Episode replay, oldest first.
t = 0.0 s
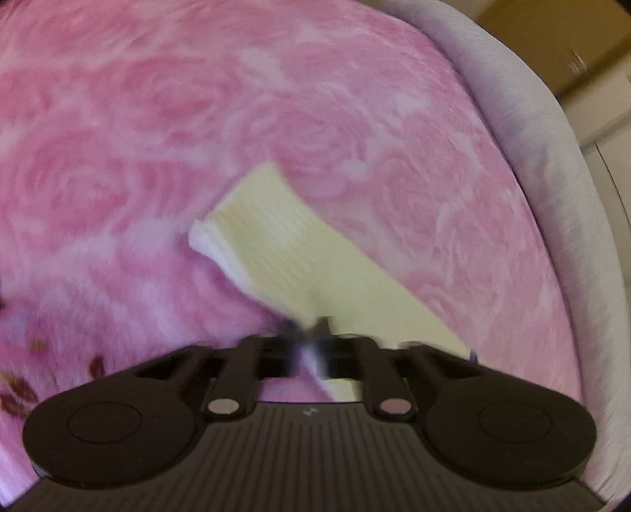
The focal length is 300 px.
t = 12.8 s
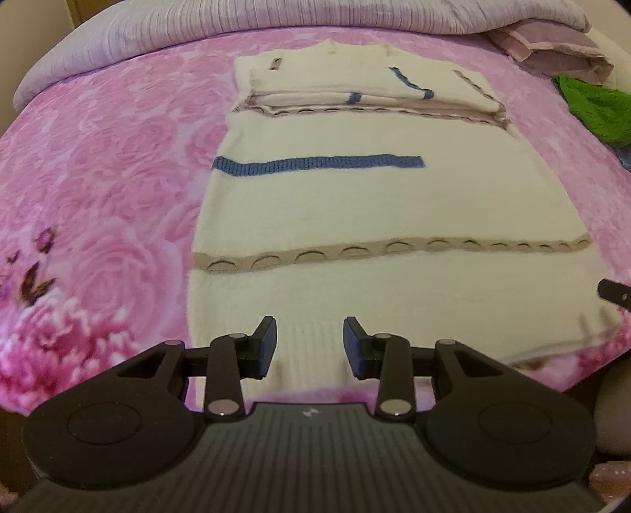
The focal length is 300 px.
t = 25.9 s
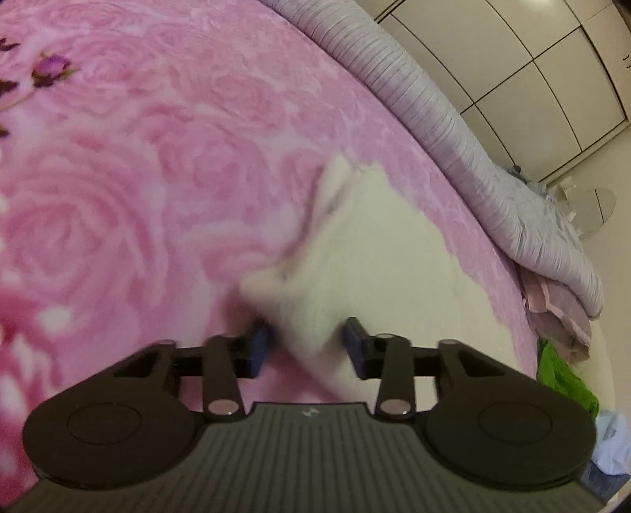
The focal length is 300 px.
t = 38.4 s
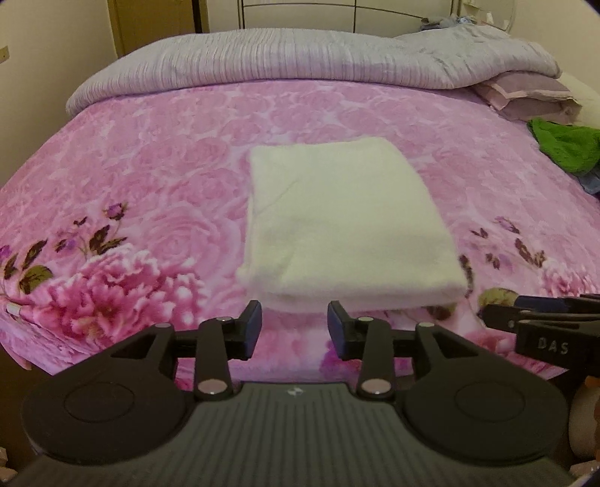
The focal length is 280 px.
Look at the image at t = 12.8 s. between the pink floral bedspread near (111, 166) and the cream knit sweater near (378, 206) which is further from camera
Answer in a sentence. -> The farther one is the pink floral bedspread.
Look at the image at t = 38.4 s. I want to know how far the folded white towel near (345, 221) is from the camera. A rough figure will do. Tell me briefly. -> 28 cm.
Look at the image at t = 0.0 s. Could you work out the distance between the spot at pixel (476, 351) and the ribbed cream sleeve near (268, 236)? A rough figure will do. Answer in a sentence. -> I get 24 cm.
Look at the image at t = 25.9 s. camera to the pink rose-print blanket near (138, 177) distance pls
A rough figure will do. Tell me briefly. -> Around 15 cm.
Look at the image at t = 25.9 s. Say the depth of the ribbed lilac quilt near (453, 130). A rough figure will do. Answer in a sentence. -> It's 63 cm away.
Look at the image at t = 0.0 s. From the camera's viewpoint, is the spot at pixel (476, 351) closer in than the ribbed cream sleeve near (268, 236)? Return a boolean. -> False
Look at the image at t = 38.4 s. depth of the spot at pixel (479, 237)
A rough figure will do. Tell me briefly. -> Close to 34 cm.
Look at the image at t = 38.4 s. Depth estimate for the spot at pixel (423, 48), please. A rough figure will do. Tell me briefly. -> Maybe 86 cm.
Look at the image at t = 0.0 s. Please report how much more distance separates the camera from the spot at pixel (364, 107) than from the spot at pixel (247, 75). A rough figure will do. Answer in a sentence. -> The spot at pixel (364, 107) sits 7 cm further back.
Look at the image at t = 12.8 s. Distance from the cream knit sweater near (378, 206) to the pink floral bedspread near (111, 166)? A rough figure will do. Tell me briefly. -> Close to 35 cm.
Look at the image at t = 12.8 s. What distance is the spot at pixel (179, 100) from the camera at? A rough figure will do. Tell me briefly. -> 42 cm from the camera.
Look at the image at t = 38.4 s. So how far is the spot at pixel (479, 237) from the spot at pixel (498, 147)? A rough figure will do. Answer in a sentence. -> It comes to 42 cm.
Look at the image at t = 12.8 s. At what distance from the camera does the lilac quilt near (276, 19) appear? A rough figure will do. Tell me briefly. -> About 56 cm.
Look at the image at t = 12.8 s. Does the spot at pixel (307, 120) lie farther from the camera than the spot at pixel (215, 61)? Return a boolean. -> False
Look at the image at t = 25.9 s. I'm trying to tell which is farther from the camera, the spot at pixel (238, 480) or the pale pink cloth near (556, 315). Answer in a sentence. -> The pale pink cloth near (556, 315) is the more distant one.
